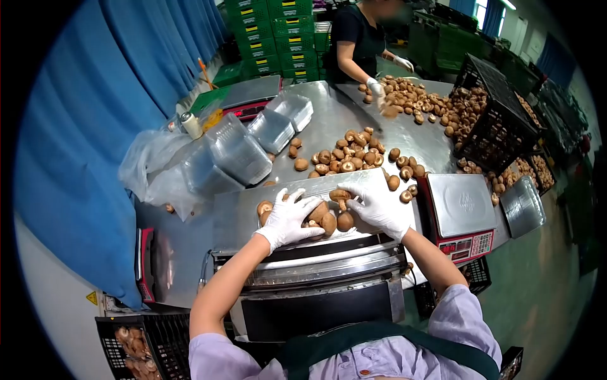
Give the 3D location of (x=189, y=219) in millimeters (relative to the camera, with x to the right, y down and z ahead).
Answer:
(-493, 102, 683)

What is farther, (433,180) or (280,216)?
(433,180)

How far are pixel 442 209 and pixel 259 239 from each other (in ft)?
1.748

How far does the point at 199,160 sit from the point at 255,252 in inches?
15.72

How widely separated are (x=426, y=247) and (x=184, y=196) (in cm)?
78.9

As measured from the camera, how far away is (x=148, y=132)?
2.493 feet

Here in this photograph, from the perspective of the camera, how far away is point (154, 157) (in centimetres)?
80.3

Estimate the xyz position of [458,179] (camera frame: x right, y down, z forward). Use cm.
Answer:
(52.2, -5.5, 53.7)

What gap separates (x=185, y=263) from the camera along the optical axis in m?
0.595

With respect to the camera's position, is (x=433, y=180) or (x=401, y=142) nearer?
(x=433, y=180)

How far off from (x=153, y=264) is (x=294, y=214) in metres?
0.710

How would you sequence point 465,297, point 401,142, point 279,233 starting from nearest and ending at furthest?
point 465,297
point 279,233
point 401,142

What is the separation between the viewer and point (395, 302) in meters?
0.424

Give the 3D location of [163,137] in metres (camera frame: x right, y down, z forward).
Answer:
(-0.789, -0.305, 0.787)

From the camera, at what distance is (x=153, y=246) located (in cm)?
62.7

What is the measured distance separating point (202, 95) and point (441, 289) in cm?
197.1

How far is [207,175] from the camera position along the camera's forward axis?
528mm

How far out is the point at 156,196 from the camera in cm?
67.1

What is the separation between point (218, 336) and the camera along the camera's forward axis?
8.84 inches

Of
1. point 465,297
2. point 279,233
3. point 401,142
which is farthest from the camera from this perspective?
point 401,142

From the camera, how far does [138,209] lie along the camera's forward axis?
72.1cm

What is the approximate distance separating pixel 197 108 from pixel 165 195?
1071mm
